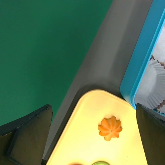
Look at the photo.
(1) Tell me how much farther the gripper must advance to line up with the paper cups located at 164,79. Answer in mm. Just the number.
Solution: 75
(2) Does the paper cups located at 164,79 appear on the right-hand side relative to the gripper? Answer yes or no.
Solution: yes
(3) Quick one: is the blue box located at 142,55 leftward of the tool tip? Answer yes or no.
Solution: no
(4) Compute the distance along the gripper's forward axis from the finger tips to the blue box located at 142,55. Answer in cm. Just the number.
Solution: 7.6
